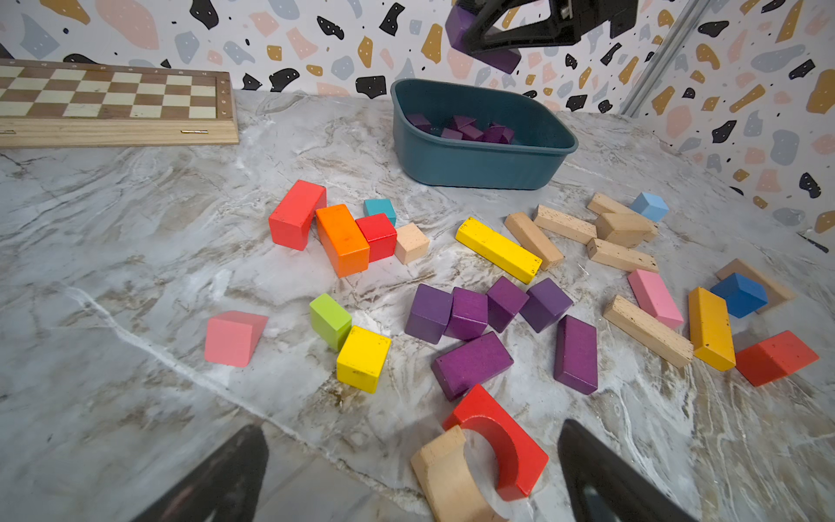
Relative to the gripper, the brown-and-cream wooden chessboard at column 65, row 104 is on the left.
The off-center distance of the yellow bar at column 485, row 242 from the gripper centerline is 0.077 metres to the right.
Relative to the jaws, the side-to-side position of the red arch block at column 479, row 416 is 0.042 metres to the right.
The approach-axis offset between the TCP and the red arch block is 0.064 metres.
